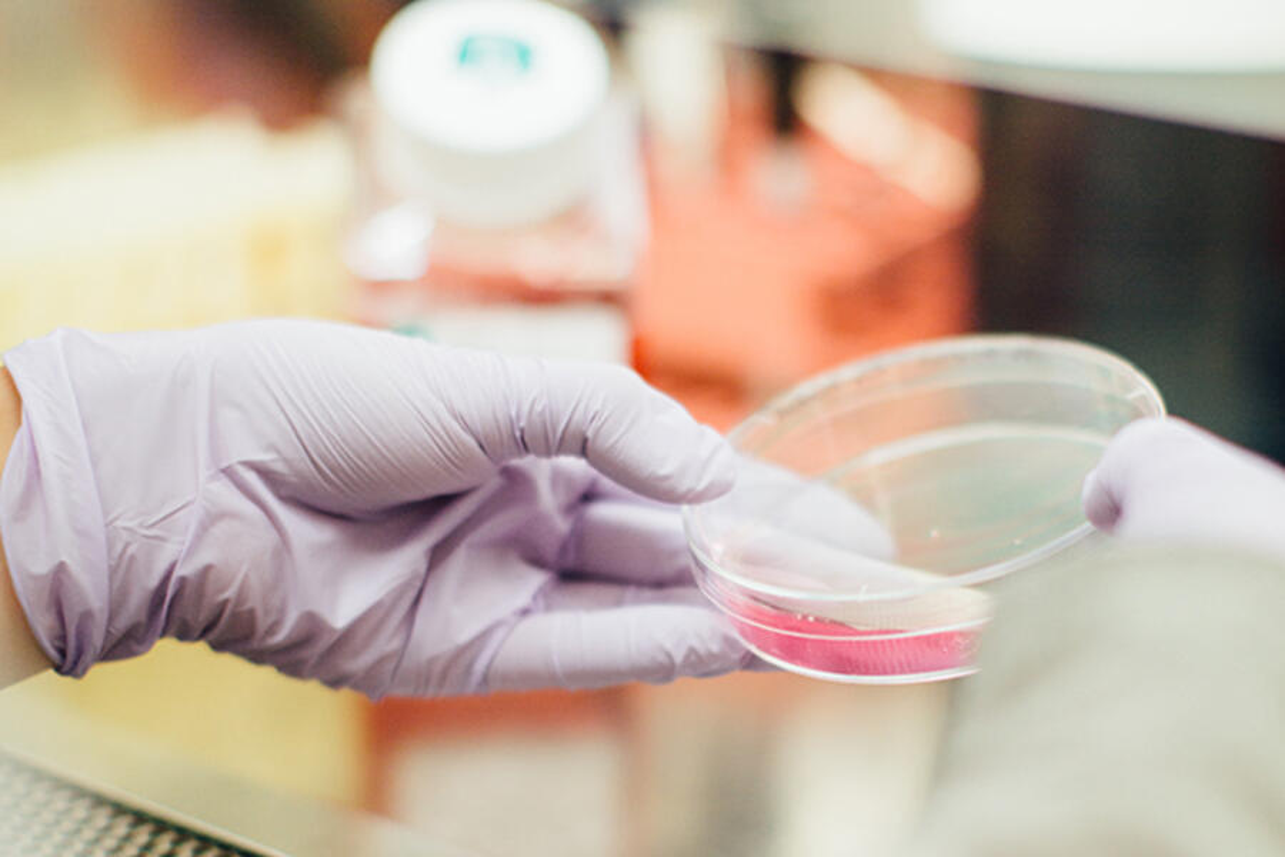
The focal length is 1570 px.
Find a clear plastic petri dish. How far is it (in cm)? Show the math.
Location: (907, 502)
Edge pixels: (727, 613), (1130, 364)
Apparent size = √((1130 − 727)² + (613 − 364)²) = 474 px
True size ≈ 9.3 cm
Distance from the camera = focal length × true size / apparent size = 1570 × 9.3 / 474 = 30.8 cm
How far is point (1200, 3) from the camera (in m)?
0.387
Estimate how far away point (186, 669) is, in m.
0.375
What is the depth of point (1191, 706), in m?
0.183
